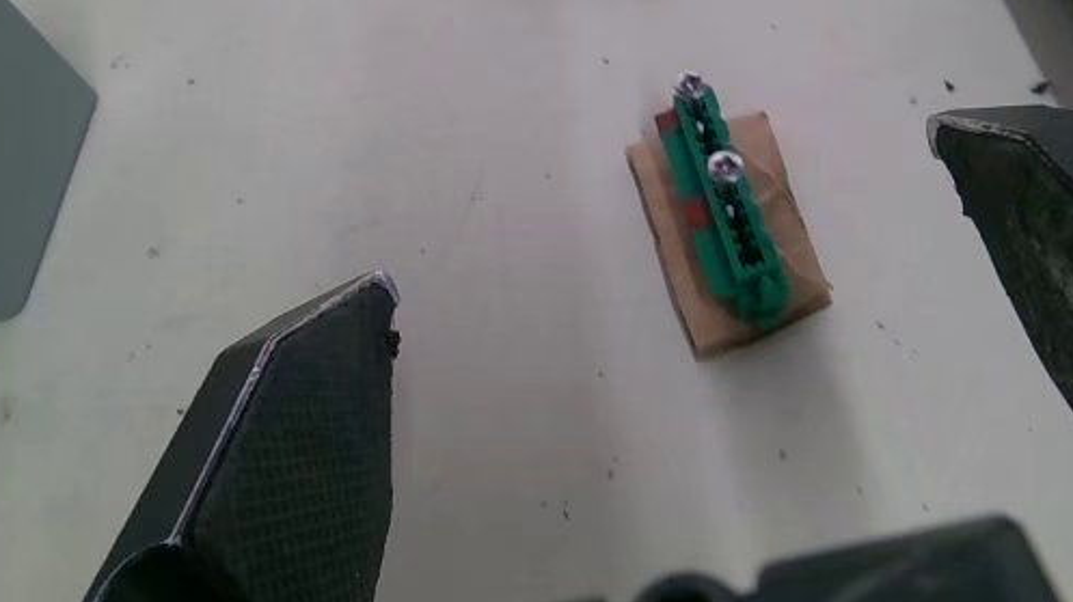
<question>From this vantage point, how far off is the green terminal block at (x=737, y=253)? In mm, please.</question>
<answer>147 millimeters</answer>
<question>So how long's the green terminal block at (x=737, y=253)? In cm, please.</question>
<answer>4.6 centimeters</answer>
